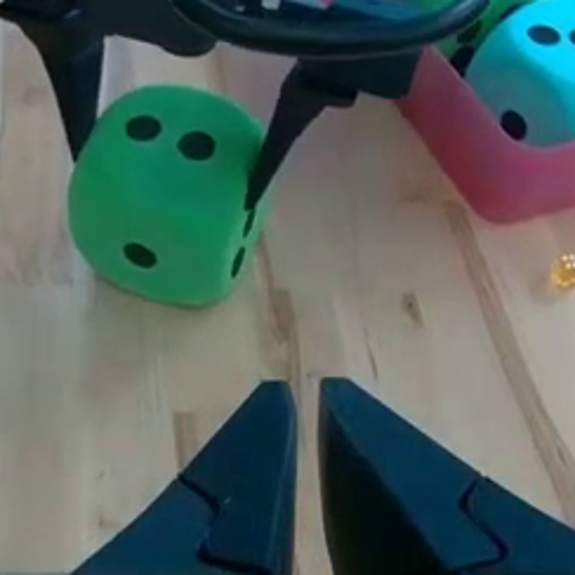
Scanning this photo from top to bottom, which of the teal die at (571, 69) or the bright green die at (163, 225) do you reach last? Answer: The bright green die.
Were the wrist camera rolled upside down about its lens axis, would the teal die at (571, 69) show up to the right or left of the bright green die at (163, 225)? Answer: Left.
After mirroring the image top-to-bottom, which would appear higher, the teal die at (571, 69) or the bright green die at (163, 225)? Answer: The bright green die.
